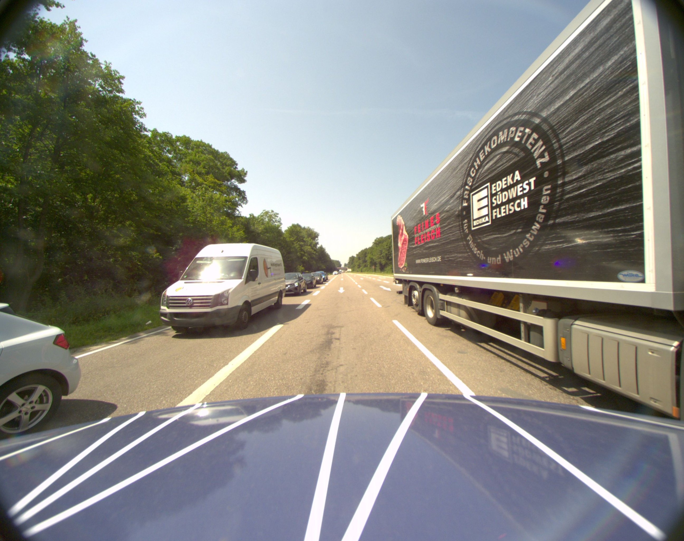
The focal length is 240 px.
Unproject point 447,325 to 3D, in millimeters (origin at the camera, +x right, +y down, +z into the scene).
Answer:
(2440, 1209, 5629)

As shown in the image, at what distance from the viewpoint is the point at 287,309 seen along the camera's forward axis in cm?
1097

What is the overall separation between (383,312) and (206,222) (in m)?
23.9

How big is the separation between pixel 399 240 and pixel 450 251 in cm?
415

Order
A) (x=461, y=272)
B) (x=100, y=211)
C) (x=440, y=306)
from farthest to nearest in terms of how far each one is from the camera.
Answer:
(x=100, y=211), (x=440, y=306), (x=461, y=272)

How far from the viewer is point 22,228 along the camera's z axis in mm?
12296

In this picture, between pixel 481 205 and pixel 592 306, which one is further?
pixel 481 205

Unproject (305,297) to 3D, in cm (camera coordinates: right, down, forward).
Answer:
(-248, 158, 1578)

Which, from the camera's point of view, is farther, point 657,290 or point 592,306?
point 592,306

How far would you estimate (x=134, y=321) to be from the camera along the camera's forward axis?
25.4ft

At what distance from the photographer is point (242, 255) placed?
7468mm

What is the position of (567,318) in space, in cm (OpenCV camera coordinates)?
(299, 61, 321)

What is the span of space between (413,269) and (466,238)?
10.7 feet

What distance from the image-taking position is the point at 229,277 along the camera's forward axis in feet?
26.1

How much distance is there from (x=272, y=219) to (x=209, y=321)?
6673cm

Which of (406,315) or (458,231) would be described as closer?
(458,231)

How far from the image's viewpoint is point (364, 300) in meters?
13.2

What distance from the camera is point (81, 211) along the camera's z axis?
558 inches

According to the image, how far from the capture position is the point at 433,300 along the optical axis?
621 centimetres

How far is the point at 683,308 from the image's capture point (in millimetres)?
1593

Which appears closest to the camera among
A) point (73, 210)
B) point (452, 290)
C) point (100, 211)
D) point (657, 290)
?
point (657, 290)

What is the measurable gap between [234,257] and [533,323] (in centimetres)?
725

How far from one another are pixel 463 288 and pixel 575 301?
7.30 ft
